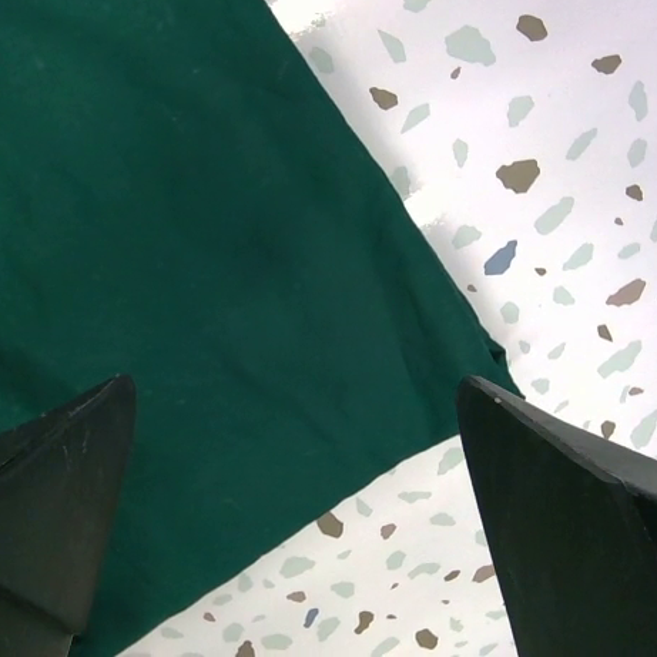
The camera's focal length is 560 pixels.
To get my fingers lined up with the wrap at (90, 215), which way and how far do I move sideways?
Just about 8.5 cm left.
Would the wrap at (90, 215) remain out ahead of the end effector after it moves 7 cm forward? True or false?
true
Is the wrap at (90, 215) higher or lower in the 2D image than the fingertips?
The wrap at (90, 215) is higher in the 2D image.
